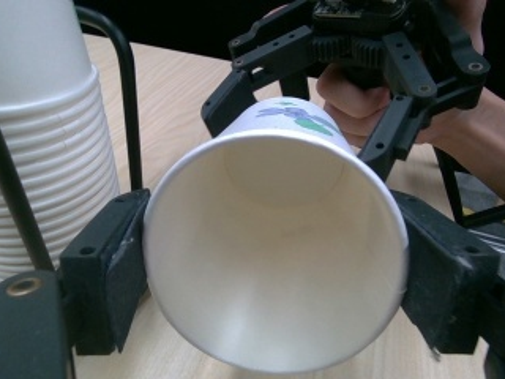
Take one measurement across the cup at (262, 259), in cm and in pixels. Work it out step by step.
Actual size ≈ 6.0 cm
Opposite edges: (172, 324), (377, 177)
Apparent size = √((377 − 172)² + (324 − 177)²) = 252 px
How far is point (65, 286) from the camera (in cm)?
6.7
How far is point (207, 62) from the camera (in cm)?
52.0
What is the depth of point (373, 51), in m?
0.17
